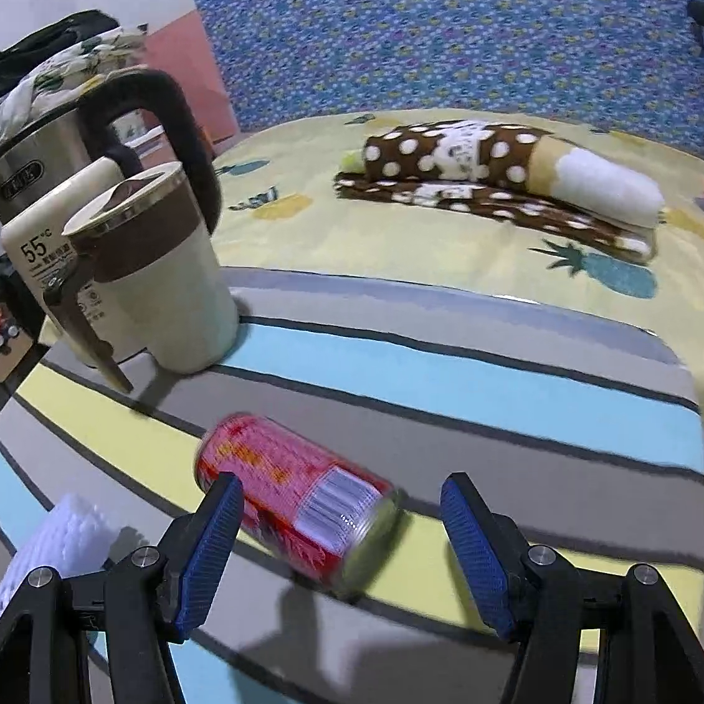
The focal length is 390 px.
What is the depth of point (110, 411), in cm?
26.0
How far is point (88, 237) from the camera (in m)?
0.172
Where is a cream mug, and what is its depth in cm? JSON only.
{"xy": [149, 271], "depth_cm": 20.2}
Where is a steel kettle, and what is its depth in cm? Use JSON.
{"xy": [56, 158], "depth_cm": 19.4}
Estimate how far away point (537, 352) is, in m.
0.220
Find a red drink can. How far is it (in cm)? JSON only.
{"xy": [296, 504], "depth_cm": 13.7}
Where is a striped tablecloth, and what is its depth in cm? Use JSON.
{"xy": [473, 408], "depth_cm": 20.4}
